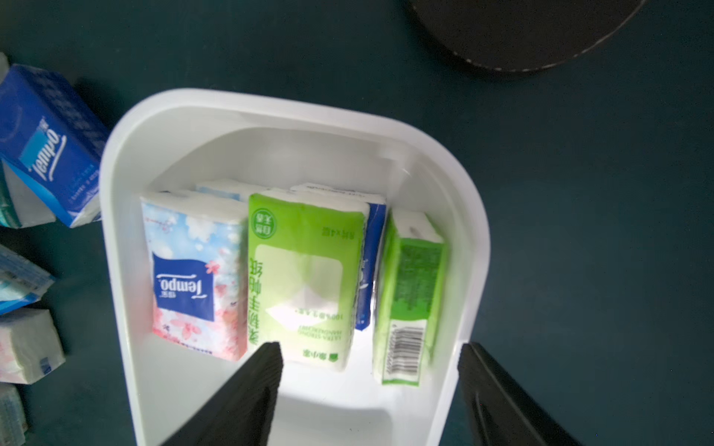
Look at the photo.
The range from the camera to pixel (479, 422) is 8.4 cm.
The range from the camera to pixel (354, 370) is 19.7 cm.
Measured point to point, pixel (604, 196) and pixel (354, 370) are 20.0 cm apart.
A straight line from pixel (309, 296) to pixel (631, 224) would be 19.2 cm long.
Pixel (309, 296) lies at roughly 11.7 cm from the camera.
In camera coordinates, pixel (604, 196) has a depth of 14.9 cm.
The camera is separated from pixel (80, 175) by 15.2 cm.
